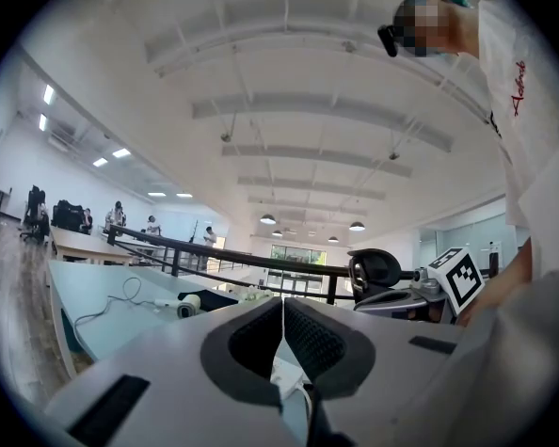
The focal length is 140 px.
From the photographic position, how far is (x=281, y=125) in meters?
2.80

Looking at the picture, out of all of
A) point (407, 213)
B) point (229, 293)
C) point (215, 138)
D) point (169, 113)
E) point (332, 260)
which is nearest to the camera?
point (229, 293)

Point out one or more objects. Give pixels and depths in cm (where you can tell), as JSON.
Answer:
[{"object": "hair dryer", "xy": [187, 305], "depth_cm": 40.5}, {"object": "power strip", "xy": [285, 377]}]

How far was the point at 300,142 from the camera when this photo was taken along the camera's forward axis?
325.1 centimetres

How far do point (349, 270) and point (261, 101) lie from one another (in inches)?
119.70

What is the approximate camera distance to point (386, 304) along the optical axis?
0.16 meters

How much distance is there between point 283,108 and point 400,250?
5.13 m

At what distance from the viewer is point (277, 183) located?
4963 millimetres

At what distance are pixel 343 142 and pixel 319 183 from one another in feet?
6.34

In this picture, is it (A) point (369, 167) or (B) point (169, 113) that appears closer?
(B) point (169, 113)

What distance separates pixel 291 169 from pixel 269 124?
67.78 inches

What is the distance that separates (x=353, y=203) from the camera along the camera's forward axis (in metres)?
5.31

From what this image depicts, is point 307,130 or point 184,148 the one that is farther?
point 307,130

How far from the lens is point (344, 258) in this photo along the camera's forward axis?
599.1cm

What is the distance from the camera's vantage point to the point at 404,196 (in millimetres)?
3933

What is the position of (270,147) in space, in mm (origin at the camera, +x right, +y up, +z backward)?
(-242, 2047, -3549)

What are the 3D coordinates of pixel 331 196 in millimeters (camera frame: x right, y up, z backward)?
(1970, 1040, -5136)

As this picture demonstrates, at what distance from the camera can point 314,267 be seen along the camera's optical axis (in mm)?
1047
